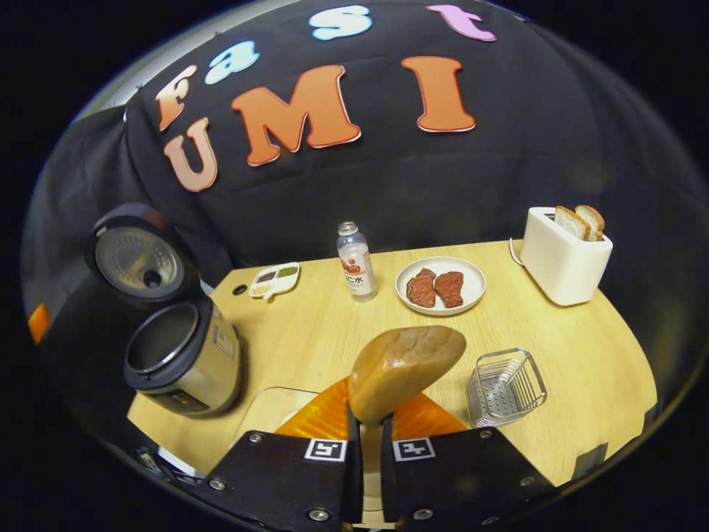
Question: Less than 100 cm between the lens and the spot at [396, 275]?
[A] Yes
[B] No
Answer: [A]

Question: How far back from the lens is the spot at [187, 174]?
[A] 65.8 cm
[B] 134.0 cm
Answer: [A]

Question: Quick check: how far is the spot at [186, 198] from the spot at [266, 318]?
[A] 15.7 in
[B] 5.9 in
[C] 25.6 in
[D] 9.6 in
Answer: [C]

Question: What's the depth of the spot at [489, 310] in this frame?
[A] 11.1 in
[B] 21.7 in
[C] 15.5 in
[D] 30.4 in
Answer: [C]

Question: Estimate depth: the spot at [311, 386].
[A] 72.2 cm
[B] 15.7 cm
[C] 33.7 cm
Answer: [C]

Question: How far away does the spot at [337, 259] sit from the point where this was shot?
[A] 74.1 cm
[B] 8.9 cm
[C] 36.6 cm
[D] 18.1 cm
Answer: [A]

